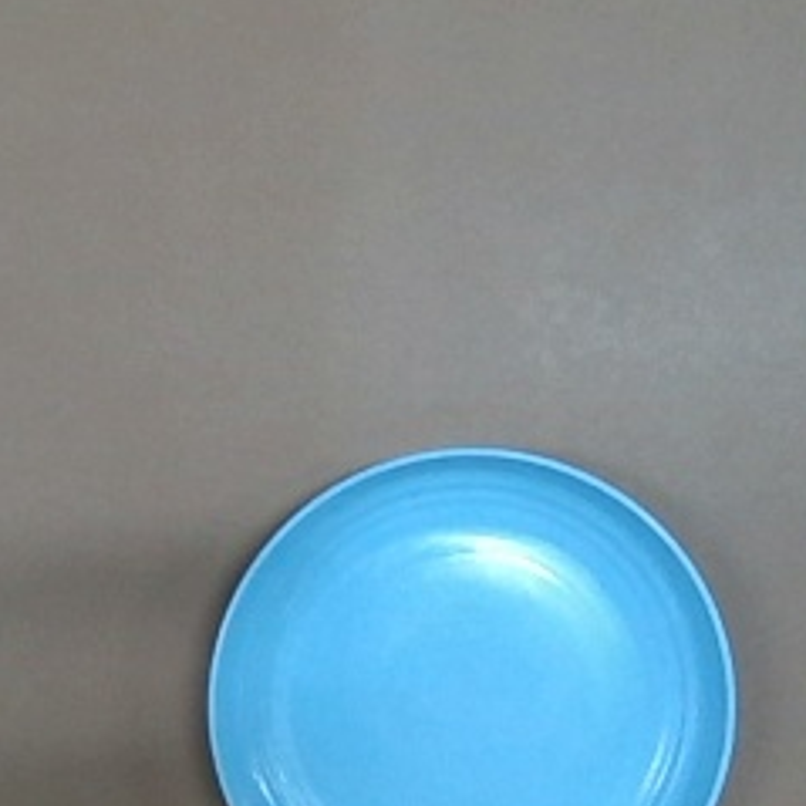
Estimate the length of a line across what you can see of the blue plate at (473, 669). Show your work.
Real size ≈ 19.7 cm
Edges: (210, 706), (733, 706)
Size in the image = 733 - 210 = 523 px
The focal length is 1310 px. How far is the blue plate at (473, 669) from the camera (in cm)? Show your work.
Distance from the camera = focal length · real size / size in the image = 1310 · 19.7 / 523 = 49.3 cm
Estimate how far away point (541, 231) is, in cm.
49.7
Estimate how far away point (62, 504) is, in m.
0.52
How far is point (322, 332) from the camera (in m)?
0.51
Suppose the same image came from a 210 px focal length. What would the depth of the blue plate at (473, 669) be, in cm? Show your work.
Distance from the camera = focal length · real size / size in the image = 210 · 19.7 / 523 = 7.9 cm
